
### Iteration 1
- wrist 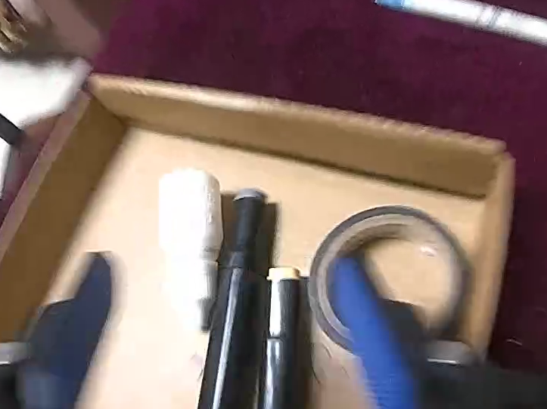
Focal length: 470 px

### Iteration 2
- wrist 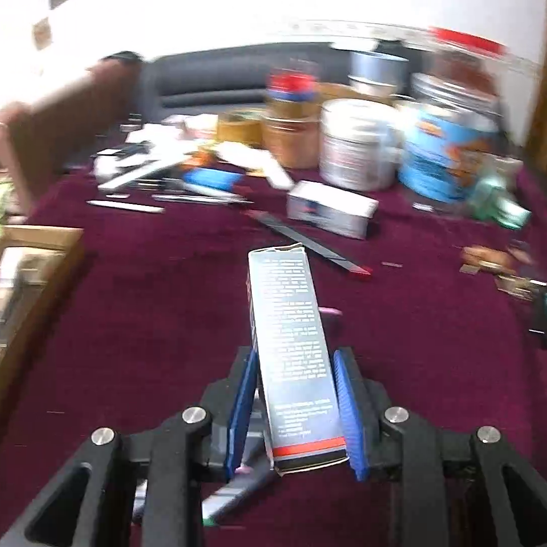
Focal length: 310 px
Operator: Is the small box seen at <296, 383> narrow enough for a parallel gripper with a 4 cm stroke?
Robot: Yes.
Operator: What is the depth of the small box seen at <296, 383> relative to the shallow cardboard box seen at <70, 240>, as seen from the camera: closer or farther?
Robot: Closer.
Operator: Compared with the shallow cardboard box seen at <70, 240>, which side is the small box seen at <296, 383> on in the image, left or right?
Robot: Right.
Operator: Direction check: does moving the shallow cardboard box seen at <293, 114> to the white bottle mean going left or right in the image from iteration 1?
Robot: Left.
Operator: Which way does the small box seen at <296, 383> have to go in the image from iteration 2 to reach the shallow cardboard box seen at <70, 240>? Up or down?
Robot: Up.
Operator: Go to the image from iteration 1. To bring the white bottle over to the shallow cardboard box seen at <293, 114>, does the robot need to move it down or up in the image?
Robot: Up.
